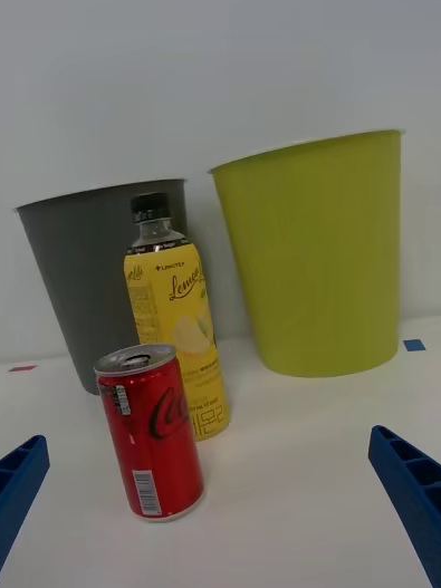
In this image, the depth of point x=377, y=370 is roughly 17.5 inches.
In this image, the depth of point x=420, y=135 is roughly 21.1 inches.
In this image, the depth of point x=332, y=39 is roughly 20.6 inches.
In this image, the depth of point x=270, y=143 is roughly 22.3 inches.
In this image, the depth of point x=405, y=48 is roughly 20.2 inches.
In this image, the depth of point x=210, y=95 is roughly 22.1 inches.
Measured in 3D, the distance from point x=210, y=95 to point x=405, y=48 is 9.1 inches.
In the real scene, point x=420, y=135 and point x=377, y=370 are separated by 11.5 inches, point to point.
